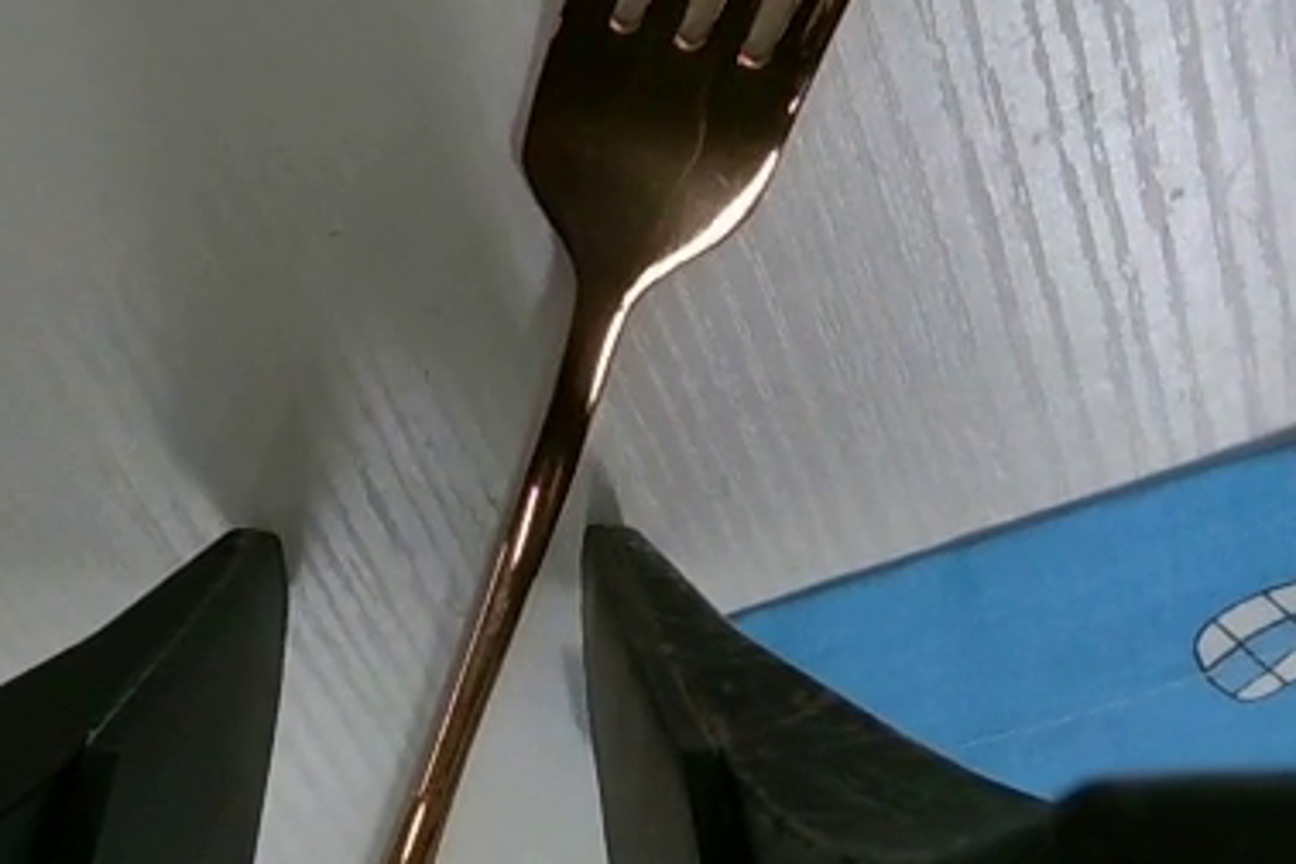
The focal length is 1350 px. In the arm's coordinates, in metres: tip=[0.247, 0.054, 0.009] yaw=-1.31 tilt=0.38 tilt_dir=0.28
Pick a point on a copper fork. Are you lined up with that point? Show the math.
Copper fork: pixel (660, 145)
Spot straight below the gripper: (423, 545)
Offset right in the picture ≈ 0.023 m
Offset up in the picture ≈ 0.047 m
Picture right, in the arm's axes = (cos(yaw), sin(yaw)) = (cos(-1.31), sin(-1.31)) = (0.258, -0.966)
Picture up, in the arm's axes = (-sin(yaw), cos(yaw)) = (0.966, 0.258)
Move = offset right × picture right + offset up × picture up = 0.023 × (0.258, -0.966) + 0.047 × (0.966, 0.258) = (0.051, -0.010) m
Target = tip + move = (0.247, 0.054) + (0.051, -0.010) = (0.298, 0.044) m
Length of the move = √(0.051² + (-0.010)²) = 0.052 m
Lined up (within 0.02 m)? 0.052 ≥ 0.02, so no
